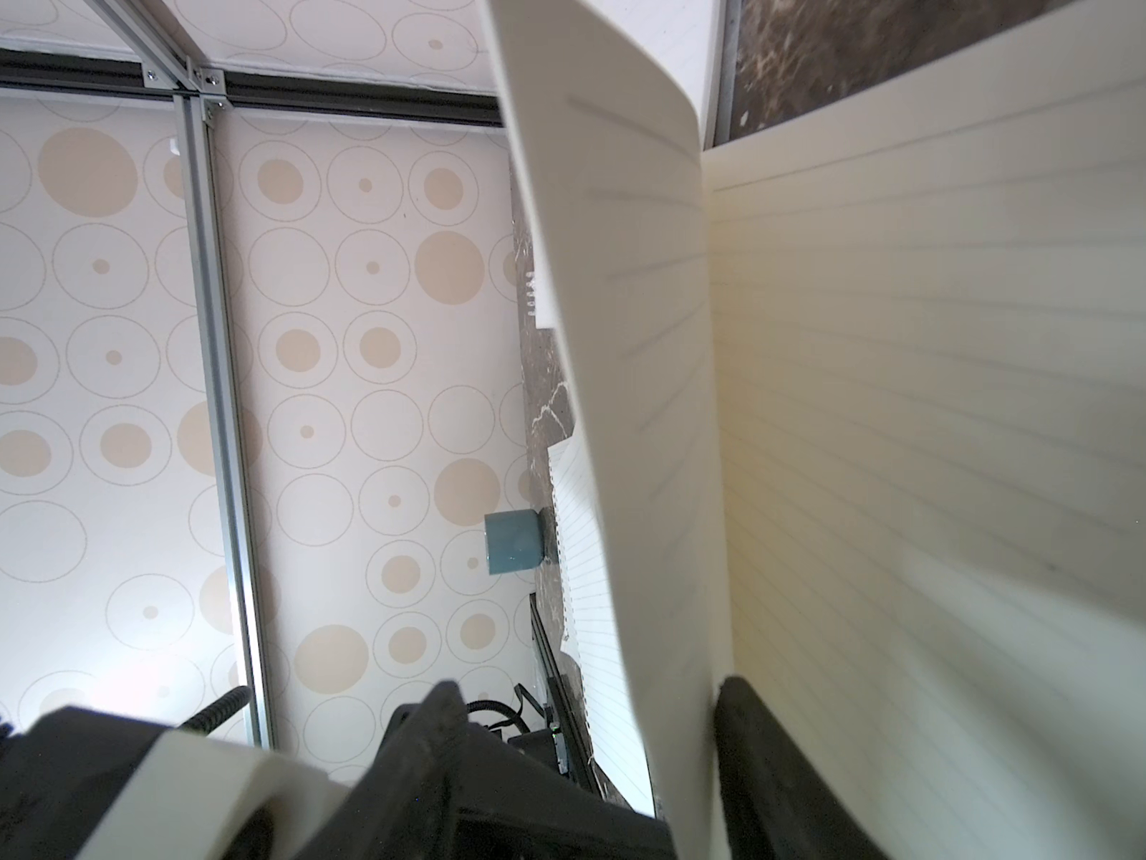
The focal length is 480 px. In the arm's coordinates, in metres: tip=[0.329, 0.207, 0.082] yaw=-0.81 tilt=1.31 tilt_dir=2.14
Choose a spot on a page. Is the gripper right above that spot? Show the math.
Page: at (996, 261)
Where the gripper would land: (592, 701)
Offset right in the picture ≈ 0.008 m
Offset up in the picture ≈ 0.078 m
Picture right, in the arm's axes = (cos(yaw), sin(yaw)) = (cos(-0.81), sin(-0.81)) = (0.689, -0.724)
Picture up, in the arm's axes = (-sin(yaw), cos(yaw)) = (0.724, 0.689)
Move = offset right × picture right + offset up × picture up = 0.008 × (0.689, -0.724) + 0.078 × (0.724, 0.689) = (0.062, 0.048) m
Target = tip + move = (0.329, 0.207) + (0.062, 0.048) = (0.391, 0.255) m
Distance to move = √(0.062² + 0.048²) = 0.078 m
Lined up (within 0.02 m)? 0.078 ≥ 0.02, so no
